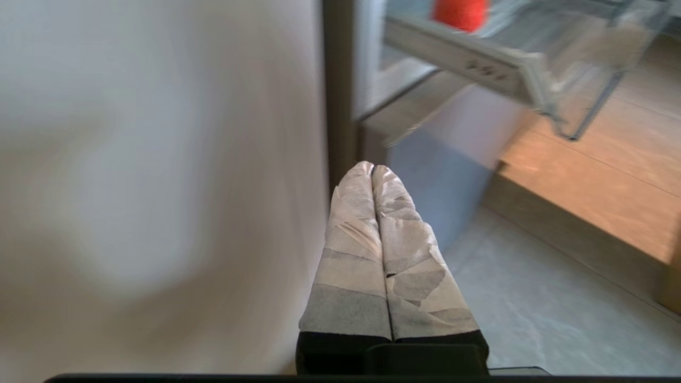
**Need depth of the drawer at (478, 59) from the camera.
A) 30.7 inches B) 15.0 inches**
B

**How far away from the viewer does the point at (602, 132) sit?
A) 34.0 inches B) 65.9 inches**
B

**Does the point at (111, 134) appear closer to the camera than the point at (517, 147) in this picture?
A) Yes B) No**
A

**I'd like to know the distance between the point at (602, 132) and the drawer at (478, 59).
A) 31.8 inches B) 144.2 inches C) 307.3 inches D) 67.7 inches**
D

**The point at (207, 299) nearer to the lens than the point at (271, 81)?
A) No B) Yes**
A

